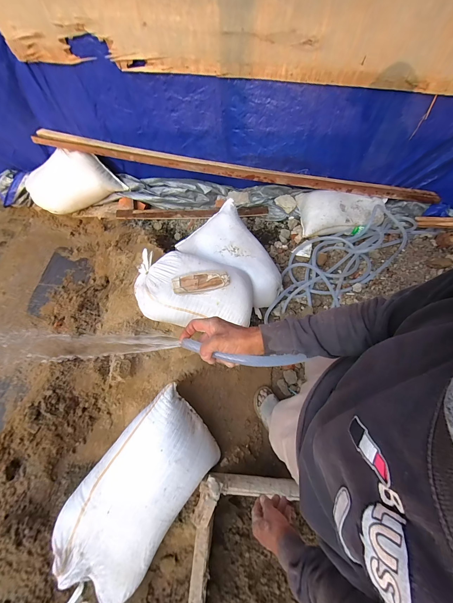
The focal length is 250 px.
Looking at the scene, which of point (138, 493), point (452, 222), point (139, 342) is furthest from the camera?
point (452, 222)

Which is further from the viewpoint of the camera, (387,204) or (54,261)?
(54,261)

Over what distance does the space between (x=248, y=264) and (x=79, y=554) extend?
47.44 inches

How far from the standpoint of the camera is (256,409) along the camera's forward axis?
1186mm

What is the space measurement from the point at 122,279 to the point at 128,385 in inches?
20.10

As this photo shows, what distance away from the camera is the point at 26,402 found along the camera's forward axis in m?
1.173

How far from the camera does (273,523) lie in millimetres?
507

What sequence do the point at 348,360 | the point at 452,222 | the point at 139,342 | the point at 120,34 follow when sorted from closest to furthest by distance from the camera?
the point at 348,360 < the point at 139,342 < the point at 120,34 < the point at 452,222

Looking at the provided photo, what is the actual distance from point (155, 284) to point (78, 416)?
0.632m

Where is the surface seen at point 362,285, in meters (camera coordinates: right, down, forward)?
(0.727, -0.092, 1.249)

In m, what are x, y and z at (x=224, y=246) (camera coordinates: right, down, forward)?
(0.002, -0.294, 1.253)

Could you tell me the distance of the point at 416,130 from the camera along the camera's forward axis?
1154 mm

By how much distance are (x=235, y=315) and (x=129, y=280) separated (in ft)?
1.895

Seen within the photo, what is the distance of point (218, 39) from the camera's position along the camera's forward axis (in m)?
0.933

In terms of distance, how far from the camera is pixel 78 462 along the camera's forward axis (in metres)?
1.077

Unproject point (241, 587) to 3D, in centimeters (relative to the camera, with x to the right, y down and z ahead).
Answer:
(6.2, 95.1, 91.2)

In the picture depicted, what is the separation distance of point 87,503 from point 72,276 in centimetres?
124.4

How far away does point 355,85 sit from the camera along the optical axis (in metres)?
1.009

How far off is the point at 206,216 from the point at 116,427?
126.1 centimetres

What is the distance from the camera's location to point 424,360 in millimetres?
207

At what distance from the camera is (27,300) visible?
161.4 centimetres

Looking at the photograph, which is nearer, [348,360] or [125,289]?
[348,360]

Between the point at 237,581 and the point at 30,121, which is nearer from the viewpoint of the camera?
the point at 237,581
